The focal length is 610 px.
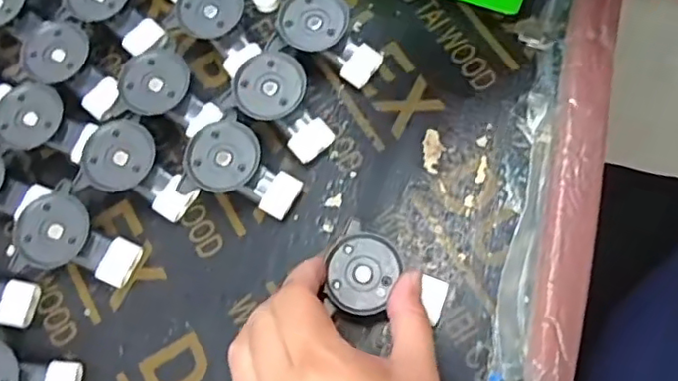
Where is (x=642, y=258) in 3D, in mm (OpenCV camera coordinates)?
(223, 50, 441)

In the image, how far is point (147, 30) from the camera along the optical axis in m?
0.41

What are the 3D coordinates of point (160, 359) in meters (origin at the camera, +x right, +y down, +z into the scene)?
(-0.102, 0.097, 0.347)

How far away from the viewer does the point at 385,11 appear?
1.330ft

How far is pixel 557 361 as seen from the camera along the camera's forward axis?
0.32 m

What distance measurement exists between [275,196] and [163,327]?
0.10 metres

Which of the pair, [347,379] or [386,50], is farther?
[386,50]

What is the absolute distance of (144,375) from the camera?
0.35m

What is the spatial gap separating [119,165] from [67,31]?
0.10 metres

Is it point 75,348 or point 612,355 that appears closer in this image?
point 75,348

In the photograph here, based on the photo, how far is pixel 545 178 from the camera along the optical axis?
354mm

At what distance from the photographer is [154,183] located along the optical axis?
368 millimetres

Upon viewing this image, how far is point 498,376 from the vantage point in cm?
32.3

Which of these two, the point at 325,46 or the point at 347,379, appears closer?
the point at 347,379

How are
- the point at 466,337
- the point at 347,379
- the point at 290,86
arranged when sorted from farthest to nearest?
the point at 290,86 → the point at 466,337 → the point at 347,379

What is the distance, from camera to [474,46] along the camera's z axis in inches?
15.28

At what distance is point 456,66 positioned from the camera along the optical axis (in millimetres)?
386

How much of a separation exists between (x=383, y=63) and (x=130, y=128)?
0.16 meters

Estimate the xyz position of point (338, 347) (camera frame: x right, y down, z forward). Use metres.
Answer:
(0.000, 0.069, 0.265)

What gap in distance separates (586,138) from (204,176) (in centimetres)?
22.3

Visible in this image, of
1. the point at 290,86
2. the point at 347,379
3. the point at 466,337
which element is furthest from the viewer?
the point at 290,86

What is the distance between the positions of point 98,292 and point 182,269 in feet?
0.17

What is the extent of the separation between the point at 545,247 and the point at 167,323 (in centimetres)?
22.1
